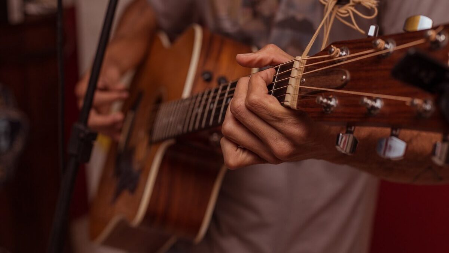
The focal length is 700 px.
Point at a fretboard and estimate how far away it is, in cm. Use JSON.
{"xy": [205, 108], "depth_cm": 81.7}
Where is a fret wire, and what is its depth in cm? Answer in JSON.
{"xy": [215, 104], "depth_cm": 78.6}
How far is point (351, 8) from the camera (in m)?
0.70
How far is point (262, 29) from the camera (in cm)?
96.6
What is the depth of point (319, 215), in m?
1.01
